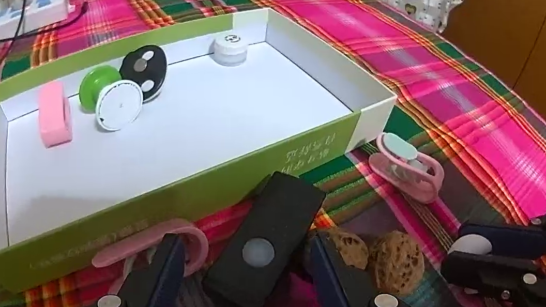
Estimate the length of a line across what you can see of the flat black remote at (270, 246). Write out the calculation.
Physical span ≈ 2.4 cm
Endpoints: (239, 227), (290, 258)
Span in the image = sqrt((290 - 239)^2 + (258 - 227)^2) = 60 px
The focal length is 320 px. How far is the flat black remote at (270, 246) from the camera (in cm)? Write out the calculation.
Depth = focal length * physical span / span in the image = 320 * 2.4 / 60 = 12.8 cm
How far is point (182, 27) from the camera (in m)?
0.228
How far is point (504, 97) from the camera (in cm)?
27.0
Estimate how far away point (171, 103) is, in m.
0.215
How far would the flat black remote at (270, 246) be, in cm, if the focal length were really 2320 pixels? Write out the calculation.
Depth = focal length * physical span / span in the image = 2320 * 2.4 / 60 = 92.8 cm
